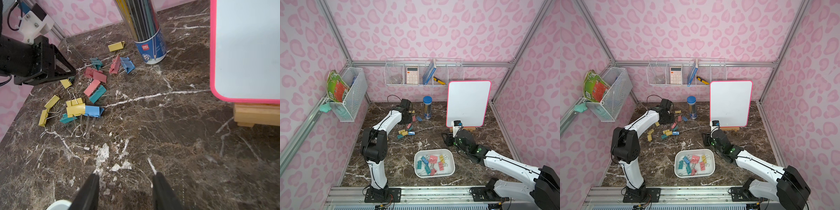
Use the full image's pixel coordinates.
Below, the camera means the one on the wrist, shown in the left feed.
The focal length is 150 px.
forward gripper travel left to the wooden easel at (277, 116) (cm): 7.8
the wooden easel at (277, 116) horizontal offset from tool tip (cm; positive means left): -17.4
